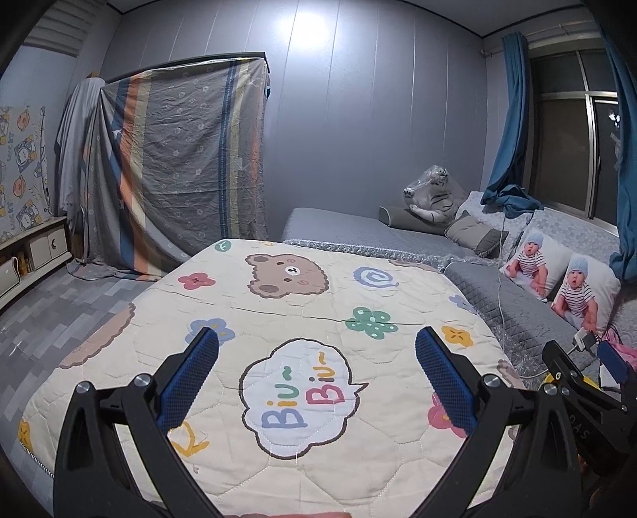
Okay, how far behind the spot at pixel (411, 290) does the spot at pixel (122, 146) sit? (Unit: m) Leave out the unit.
Answer:
0.71
Give me the depth of the spot at pixel (208, 170). (Unit: m) Leave out the unit.
Answer:
1.44
How far is the spot at pixel (438, 168) from me, looking through this camera? (Unit: m) Leave out the unit.
Answer:
1.76
Say the depth of the spot at pixel (278, 151). (Unit: m) Leave out the unit.
Answer:
1.94
Tell me the distance between the camera and the spot at pixel (336, 135). (Unit: m) Leave out the unit.
Answer:
1.93
What is the distance between the spot at pixel (336, 135) and the spot at pixel (438, 168), measured point to point? (Unit: m) Leave out the unit.
Answer:
0.92
